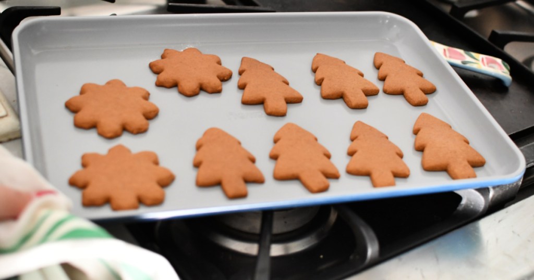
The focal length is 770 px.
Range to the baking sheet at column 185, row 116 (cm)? Around 61.2 cm
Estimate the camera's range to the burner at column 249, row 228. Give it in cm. Around 55.8 cm
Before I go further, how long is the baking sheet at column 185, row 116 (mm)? Around 406 mm
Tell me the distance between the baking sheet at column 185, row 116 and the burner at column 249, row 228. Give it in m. Around 0.111 m
